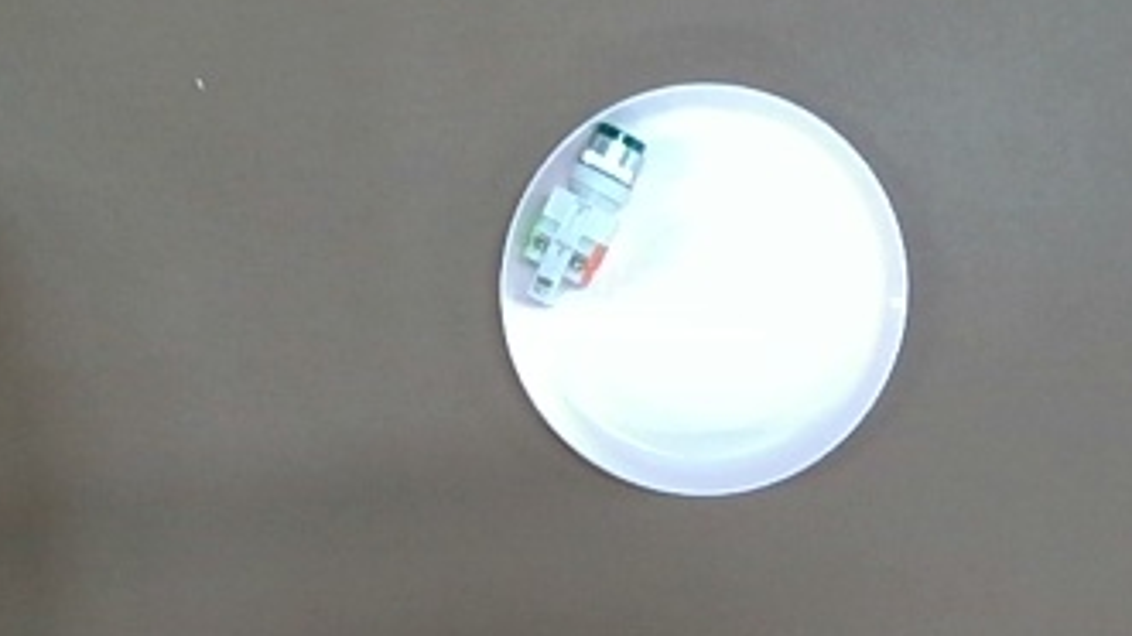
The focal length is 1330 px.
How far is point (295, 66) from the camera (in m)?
0.61
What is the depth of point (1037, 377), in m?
0.62
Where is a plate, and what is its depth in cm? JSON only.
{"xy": [730, 343], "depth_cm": 61.7}
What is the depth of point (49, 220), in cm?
62.3
